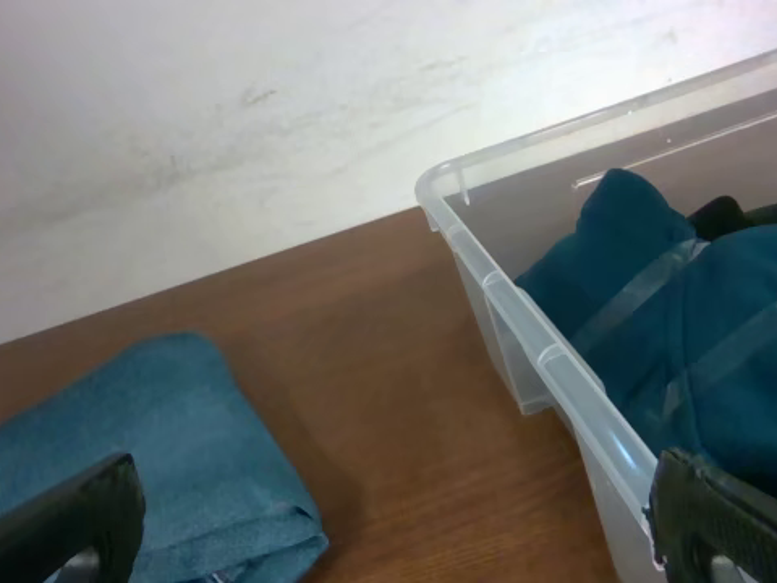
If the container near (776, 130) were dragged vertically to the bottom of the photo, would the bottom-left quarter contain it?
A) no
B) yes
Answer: A
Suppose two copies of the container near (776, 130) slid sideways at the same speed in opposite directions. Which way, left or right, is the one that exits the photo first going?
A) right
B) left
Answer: A
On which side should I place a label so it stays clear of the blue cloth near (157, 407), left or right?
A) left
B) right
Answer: B
